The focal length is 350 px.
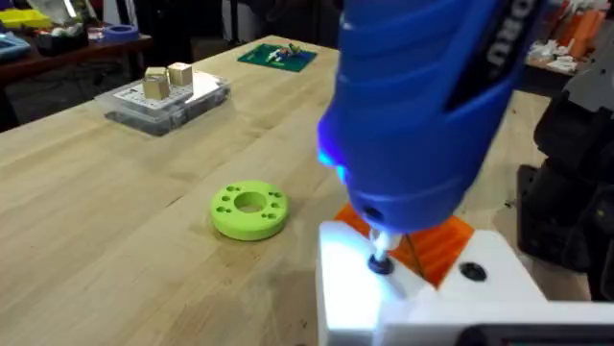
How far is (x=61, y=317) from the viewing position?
11.31 inches

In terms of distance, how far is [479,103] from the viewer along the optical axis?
0.295 ft

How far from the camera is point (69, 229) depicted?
1.201ft

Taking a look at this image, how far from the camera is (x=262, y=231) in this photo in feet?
1.200

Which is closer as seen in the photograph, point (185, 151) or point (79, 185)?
point (79, 185)

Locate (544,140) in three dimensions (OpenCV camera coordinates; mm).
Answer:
(269, -40, 390)

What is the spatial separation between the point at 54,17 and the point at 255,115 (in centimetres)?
99.9

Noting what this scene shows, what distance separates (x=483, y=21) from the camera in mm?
80

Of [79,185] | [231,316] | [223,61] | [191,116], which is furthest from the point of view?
[223,61]

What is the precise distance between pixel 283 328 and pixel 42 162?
1.272ft

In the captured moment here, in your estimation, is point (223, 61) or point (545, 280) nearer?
point (545, 280)

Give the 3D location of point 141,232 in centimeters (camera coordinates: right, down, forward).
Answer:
(-17.3, 5.9, 37.1)

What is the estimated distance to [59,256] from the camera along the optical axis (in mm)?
337

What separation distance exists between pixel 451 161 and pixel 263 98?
0.614 m

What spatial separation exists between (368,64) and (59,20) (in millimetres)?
1428

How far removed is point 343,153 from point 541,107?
853mm

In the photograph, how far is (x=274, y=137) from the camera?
0.558 m

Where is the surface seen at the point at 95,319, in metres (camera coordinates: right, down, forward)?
(-0.172, 0.118, 0.288)

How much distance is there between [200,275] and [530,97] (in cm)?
84.4

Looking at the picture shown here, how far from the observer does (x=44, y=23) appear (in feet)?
3.686

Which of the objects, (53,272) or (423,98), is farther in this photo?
(53,272)

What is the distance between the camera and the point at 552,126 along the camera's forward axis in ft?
1.246

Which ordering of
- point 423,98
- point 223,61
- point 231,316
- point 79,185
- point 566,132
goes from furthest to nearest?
point 223,61
point 79,185
point 566,132
point 231,316
point 423,98
